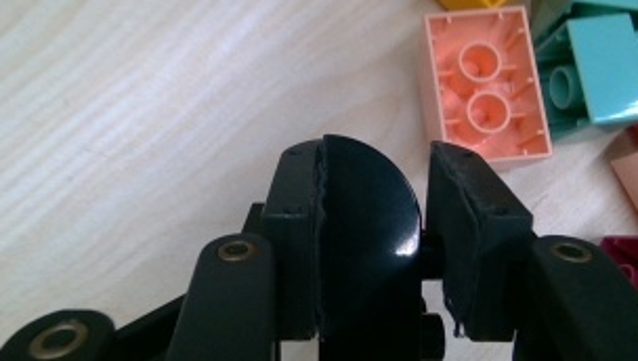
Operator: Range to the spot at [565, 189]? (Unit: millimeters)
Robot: 151 mm
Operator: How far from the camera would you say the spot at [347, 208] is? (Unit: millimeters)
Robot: 95 mm
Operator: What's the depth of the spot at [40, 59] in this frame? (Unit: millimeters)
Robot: 166 mm
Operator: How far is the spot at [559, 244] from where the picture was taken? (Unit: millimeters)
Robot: 73 mm
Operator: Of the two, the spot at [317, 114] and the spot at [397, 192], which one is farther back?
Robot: the spot at [317, 114]
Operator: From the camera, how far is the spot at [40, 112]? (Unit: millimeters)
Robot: 163 mm
